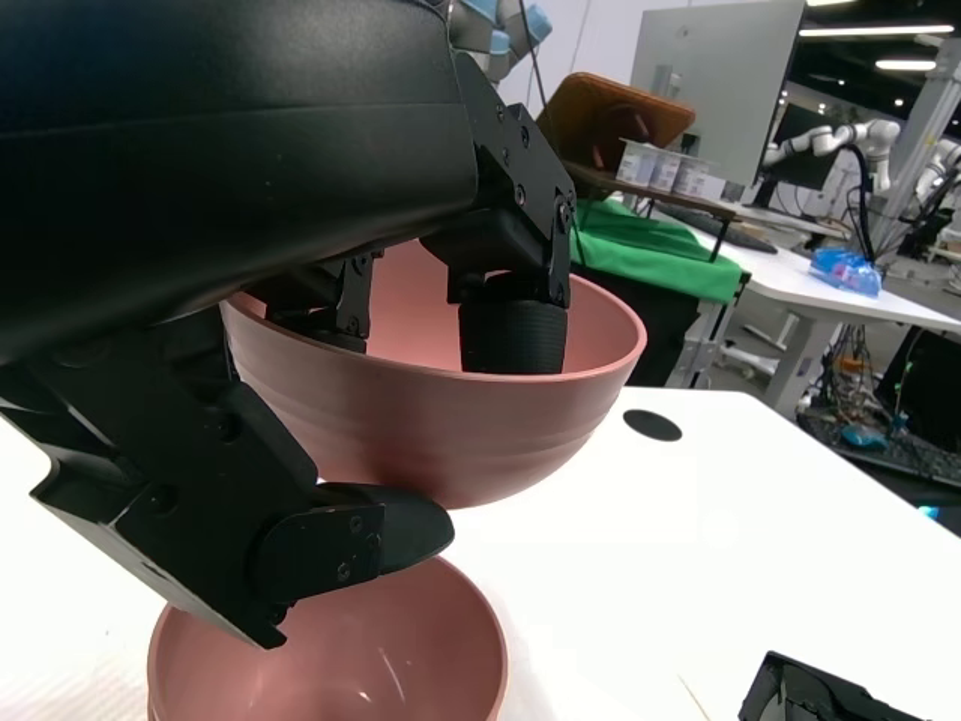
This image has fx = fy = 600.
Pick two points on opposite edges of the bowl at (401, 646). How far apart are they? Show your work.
Real span ≈ 12.1 cm
Edge pixels: (152, 639), (503, 639)
Span in pixels = 503 − 152 = 351 px
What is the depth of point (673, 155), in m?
0.976
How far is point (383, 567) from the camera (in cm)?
11.1
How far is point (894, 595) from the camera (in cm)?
42.6
